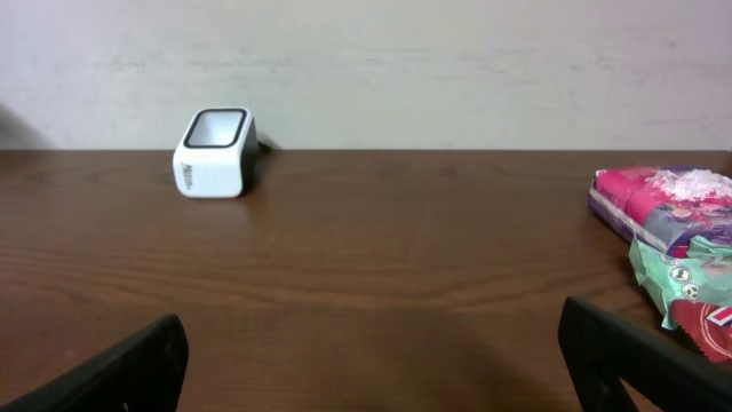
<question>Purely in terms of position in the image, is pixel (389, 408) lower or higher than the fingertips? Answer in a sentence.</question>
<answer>In the image, pixel (389, 408) appears lower than the fingertips.</answer>
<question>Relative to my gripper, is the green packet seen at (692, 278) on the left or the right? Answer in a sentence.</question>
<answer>Pretty sure it's right.</answer>
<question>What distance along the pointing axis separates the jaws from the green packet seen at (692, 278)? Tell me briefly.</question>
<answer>16.6cm in the pointing direction.</answer>
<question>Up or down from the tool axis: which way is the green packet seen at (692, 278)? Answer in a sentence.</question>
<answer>Move down.</answer>
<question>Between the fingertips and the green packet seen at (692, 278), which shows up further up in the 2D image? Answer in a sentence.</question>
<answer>The green packet seen at (692, 278) is further up in the 2D image.</answer>
